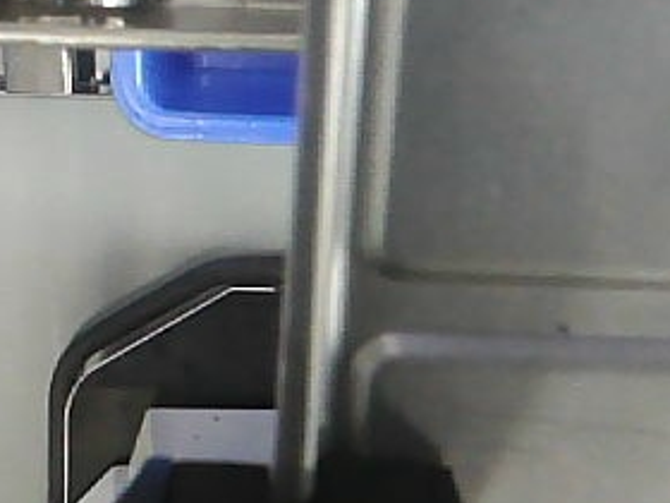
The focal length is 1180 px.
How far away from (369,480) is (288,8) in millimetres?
156

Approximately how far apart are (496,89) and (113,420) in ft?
2.422

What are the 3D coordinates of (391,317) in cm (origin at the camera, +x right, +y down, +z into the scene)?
(0.6, 0.7, 12.0)

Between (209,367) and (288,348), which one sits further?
(209,367)

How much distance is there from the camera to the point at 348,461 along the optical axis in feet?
0.389

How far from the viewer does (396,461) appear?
0.121 meters

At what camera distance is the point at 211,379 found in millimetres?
861

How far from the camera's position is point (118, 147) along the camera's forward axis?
96.6 centimetres

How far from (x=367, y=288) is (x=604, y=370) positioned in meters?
0.027

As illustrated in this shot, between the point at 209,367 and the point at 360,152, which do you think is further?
the point at 209,367

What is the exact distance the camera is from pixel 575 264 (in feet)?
0.396

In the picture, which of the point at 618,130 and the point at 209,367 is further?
the point at 209,367

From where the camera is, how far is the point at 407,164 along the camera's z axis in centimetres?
11.8

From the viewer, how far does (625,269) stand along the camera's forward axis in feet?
0.398

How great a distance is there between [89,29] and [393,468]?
0.137 m

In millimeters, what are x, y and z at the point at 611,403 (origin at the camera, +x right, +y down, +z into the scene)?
(29, 16, 125)

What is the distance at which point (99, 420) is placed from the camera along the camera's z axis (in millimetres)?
822

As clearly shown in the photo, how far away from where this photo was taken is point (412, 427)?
123 mm

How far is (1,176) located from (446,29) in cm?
87.1

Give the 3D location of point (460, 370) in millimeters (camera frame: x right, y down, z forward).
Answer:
(13, 12, 122)
